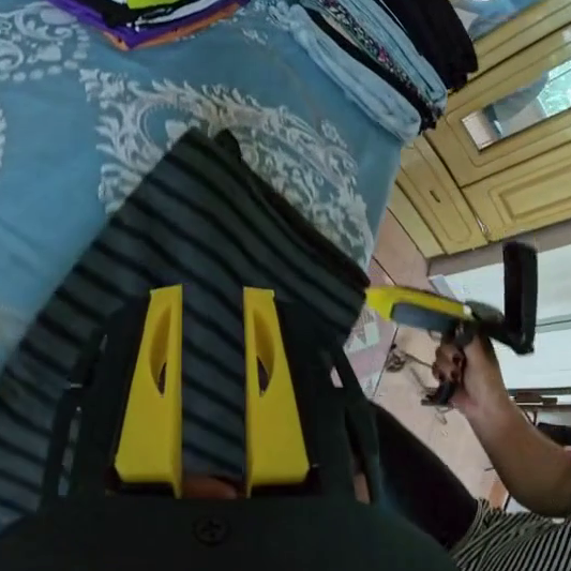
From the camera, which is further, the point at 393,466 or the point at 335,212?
the point at 335,212

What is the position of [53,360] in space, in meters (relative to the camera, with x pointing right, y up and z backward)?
(-0.217, -0.071, -0.220)

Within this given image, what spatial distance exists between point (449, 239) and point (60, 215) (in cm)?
205.1

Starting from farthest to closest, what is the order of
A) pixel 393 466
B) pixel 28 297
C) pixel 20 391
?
pixel 393 466 → pixel 28 297 → pixel 20 391

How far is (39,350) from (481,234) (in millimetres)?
2084

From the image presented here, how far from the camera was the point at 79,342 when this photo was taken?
240 mm

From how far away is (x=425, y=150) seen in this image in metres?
1.421

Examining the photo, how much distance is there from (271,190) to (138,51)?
1.142ft

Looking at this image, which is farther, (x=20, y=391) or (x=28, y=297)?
(x=28, y=297)

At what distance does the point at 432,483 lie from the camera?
1.274ft

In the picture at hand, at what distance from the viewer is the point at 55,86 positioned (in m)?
0.294

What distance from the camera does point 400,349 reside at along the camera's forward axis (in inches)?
63.81

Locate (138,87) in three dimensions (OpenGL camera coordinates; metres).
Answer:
(-0.208, 0.314, -0.370)

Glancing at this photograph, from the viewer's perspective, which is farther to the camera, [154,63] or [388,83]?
[388,83]

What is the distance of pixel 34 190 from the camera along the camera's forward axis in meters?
0.266

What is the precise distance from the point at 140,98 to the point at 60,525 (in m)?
0.502

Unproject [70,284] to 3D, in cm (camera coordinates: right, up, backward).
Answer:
(-20.6, 0.3, -24.0)

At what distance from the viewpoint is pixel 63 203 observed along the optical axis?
28.6cm

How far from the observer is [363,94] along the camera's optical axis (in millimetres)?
651

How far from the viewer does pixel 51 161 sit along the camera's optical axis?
283mm

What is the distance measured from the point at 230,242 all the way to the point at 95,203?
0.579 feet

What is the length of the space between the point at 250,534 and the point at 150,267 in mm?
295

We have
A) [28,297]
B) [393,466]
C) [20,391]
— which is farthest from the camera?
[393,466]
